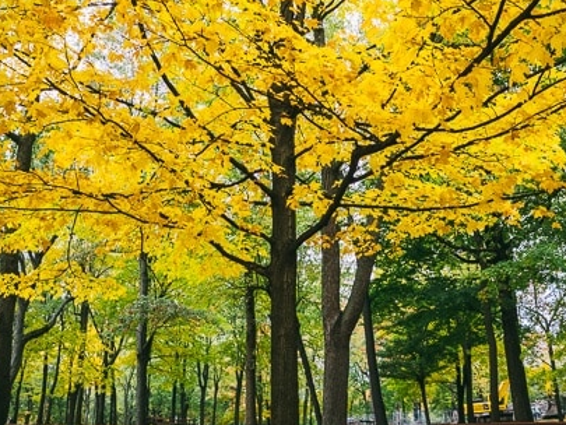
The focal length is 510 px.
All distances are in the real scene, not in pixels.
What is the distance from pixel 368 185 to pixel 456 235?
119 inches

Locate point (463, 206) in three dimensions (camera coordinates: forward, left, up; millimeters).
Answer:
(4919, -1751, 62)

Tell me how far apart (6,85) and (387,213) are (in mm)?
4285

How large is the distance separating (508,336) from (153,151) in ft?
41.8

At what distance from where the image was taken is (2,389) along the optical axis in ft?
34.3

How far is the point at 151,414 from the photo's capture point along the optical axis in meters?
44.0

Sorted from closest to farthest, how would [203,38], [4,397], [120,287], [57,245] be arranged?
[203,38] < [120,287] < [4,397] < [57,245]

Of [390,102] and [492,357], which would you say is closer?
[390,102]

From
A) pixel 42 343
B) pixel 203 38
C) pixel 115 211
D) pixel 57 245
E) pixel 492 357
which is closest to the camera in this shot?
pixel 203 38

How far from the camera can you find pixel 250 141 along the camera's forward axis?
546 cm

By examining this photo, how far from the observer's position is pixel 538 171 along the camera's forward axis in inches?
200

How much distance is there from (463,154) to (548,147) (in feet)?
3.13

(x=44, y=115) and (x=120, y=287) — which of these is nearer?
(x=44, y=115)

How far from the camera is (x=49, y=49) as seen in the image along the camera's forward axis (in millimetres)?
3580

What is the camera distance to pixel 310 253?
2361cm

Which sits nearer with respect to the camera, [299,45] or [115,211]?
[299,45]

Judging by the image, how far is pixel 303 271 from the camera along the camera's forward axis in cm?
2330

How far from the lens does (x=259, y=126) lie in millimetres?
5257

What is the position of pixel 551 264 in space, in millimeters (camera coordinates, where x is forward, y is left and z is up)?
(10734, -5688, -1108)

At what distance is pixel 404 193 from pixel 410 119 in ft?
7.30

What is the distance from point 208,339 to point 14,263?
25129mm

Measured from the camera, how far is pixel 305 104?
4574 mm

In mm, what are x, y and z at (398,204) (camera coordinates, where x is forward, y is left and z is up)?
(5776, -1322, 89)
